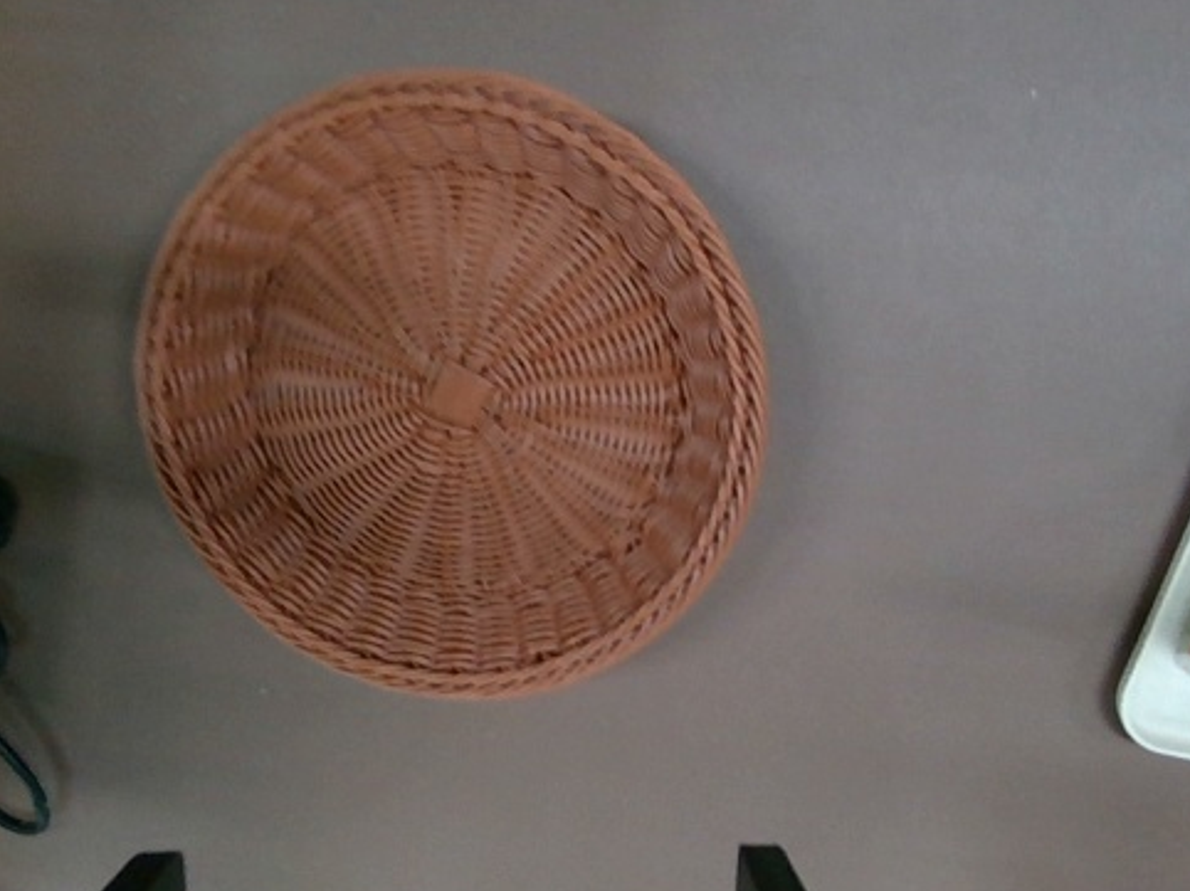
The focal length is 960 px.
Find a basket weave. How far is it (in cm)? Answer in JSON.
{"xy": [450, 368], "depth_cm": 47.9}
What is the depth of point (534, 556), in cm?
50.6
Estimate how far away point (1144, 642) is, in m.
0.510
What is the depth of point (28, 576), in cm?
54.2
